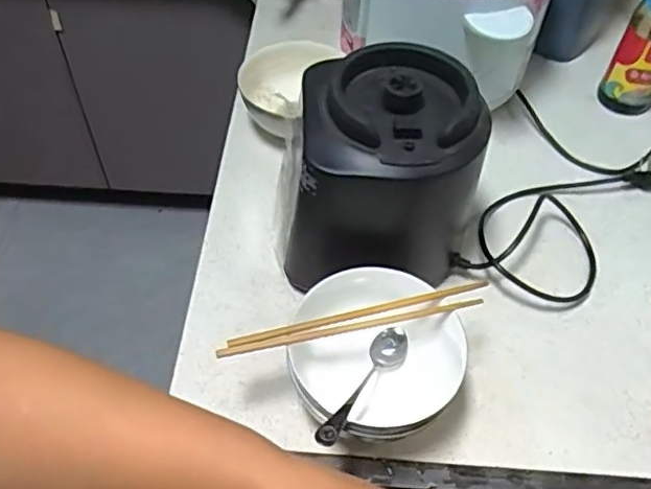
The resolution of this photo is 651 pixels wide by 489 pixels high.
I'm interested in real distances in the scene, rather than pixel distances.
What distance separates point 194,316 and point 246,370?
0.270ft

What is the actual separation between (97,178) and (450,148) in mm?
1356

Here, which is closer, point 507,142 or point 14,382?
point 14,382

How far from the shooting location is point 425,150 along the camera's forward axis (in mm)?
517

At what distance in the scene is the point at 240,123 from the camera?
803 millimetres

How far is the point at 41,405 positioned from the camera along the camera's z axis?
0.28 m

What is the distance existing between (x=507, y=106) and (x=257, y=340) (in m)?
0.50

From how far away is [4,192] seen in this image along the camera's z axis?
176.7 cm

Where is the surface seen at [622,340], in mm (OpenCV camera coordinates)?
(295, 95, 626)

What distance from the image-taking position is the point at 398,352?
552 mm

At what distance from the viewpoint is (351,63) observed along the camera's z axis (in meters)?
0.56

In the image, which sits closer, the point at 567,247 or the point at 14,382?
the point at 14,382

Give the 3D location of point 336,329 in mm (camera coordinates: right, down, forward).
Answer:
(9, 70, 511)

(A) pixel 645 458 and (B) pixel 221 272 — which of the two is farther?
(B) pixel 221 272

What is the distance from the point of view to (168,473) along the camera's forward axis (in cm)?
27.6

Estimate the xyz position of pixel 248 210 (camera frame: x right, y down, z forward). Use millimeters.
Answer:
(-87, -38, 698)

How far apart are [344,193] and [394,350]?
144 millimetres

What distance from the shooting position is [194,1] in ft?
4.02

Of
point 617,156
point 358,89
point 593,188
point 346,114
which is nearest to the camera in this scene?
point 346,114

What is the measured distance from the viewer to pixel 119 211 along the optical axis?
171.6 cm

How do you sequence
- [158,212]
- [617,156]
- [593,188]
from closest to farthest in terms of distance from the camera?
[593,188]
[617,156]
[158,212]

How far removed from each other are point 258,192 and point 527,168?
1.085 feet

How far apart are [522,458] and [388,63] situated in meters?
0.37
